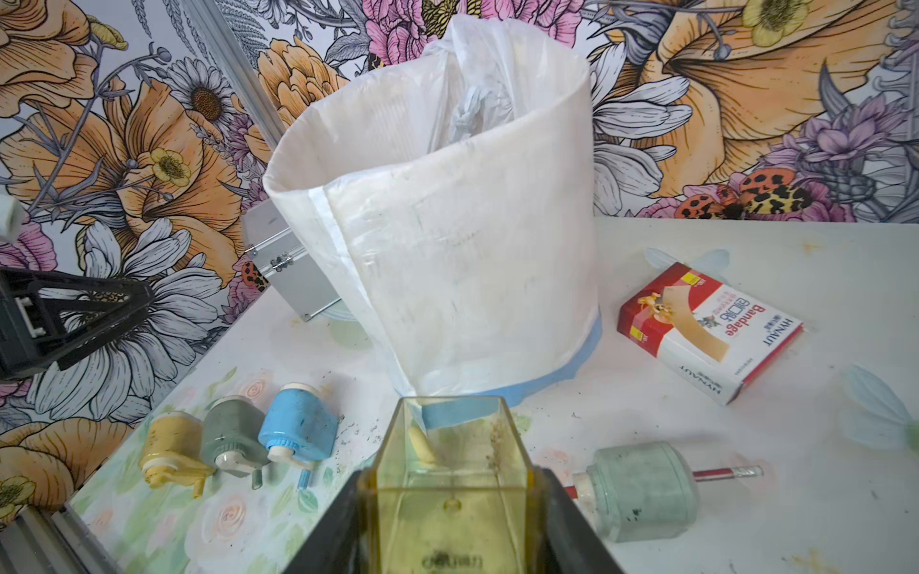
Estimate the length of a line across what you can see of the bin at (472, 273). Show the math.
Actual size: about 34.9 cm
Edges: (388, 65), (578, 370)
Size in the image = sqrt((578 - 388)^2 + (370 - 65)^2) = 359 px
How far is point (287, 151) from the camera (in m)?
0.278
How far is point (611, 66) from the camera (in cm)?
42.5
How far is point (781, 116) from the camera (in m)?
0.394
